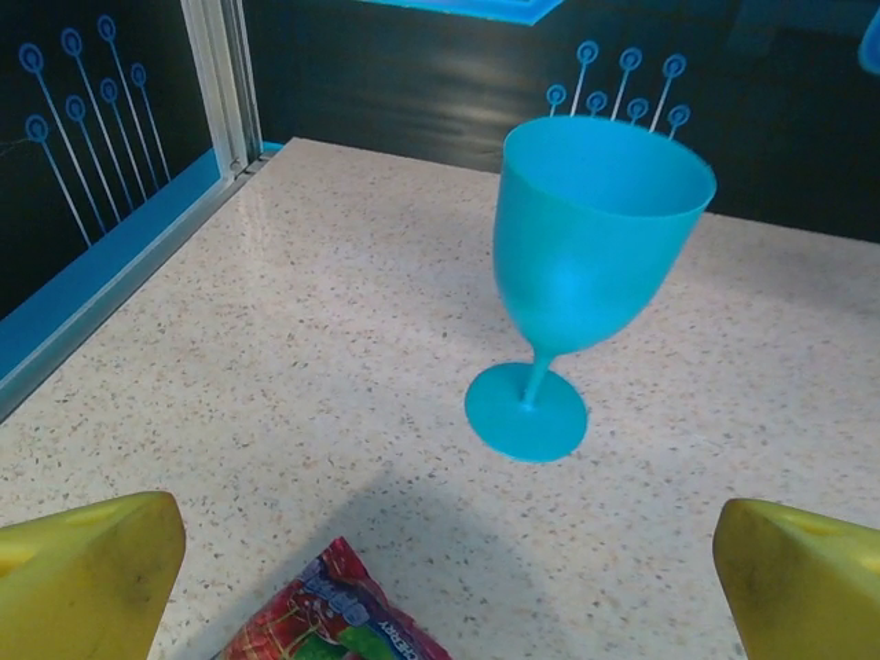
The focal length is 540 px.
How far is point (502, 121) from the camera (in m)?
0.517
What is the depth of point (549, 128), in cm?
23.7
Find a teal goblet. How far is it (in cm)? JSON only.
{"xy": [591, 234], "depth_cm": 19.1}
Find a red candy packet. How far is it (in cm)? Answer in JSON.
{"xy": [330, 612], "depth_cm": 21.2}
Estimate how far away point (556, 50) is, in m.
0.465
